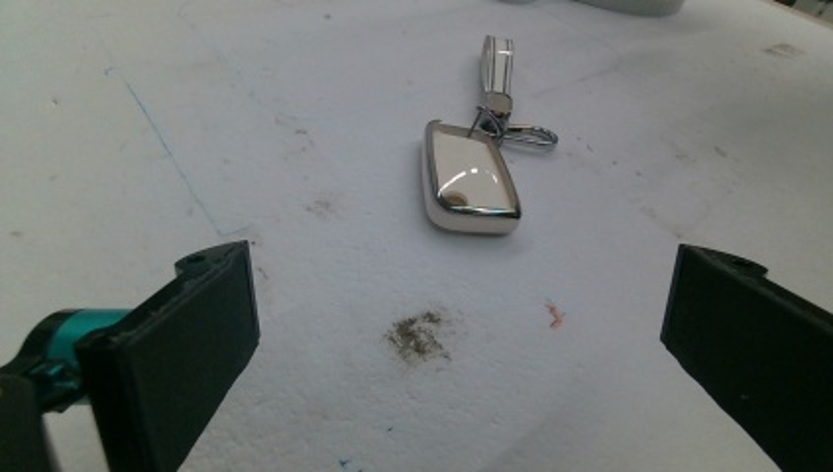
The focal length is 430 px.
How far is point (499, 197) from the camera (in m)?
0.19
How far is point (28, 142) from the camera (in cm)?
19.1
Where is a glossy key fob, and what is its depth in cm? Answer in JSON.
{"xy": [472, 205], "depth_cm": 18.2}
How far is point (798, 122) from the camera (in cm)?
31.2
